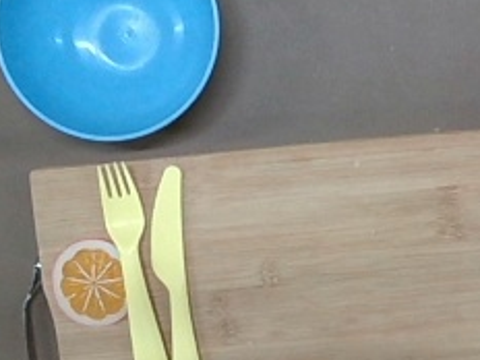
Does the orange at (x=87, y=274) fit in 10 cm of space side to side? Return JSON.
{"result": true}
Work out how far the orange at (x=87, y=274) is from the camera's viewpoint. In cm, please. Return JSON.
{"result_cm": 52.6}
